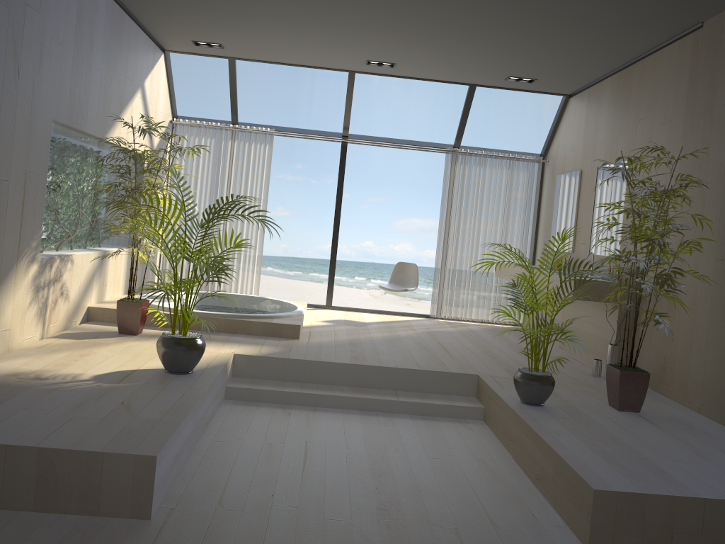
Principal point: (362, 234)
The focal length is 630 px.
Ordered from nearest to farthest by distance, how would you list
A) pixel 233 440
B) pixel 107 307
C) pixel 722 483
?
pixel 722 483 → pixel 233 440 → pixel 107 307

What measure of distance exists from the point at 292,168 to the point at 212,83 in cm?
313

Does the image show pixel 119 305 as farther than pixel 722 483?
Yes

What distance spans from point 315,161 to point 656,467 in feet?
50.5

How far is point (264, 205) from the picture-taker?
7.51 meters

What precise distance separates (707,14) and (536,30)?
4.02ft

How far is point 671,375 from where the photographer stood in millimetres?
4558

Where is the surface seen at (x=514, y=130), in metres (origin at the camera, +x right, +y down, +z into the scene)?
(4.24, -2.89, 17.50)

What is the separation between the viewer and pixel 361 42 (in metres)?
5.90

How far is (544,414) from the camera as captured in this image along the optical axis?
3788mm

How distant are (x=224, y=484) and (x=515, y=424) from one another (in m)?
1.76

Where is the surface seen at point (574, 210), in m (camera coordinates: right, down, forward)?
(2.24, -0.26, 6.61)

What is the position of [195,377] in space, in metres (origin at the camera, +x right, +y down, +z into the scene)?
(-1.03, 0.88, 3.84)

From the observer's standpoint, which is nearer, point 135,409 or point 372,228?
point 135,409

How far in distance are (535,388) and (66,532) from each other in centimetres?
266

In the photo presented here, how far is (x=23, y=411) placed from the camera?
2938 mm

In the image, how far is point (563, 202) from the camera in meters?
6.95

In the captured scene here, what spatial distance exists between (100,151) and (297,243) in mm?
12420

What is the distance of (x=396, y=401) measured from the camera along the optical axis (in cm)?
442

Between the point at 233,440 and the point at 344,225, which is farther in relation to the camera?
the point at 344,225

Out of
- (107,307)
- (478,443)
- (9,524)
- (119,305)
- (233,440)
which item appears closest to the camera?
(9,524)

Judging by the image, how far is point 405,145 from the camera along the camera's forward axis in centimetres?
755

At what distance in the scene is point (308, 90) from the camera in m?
17.8
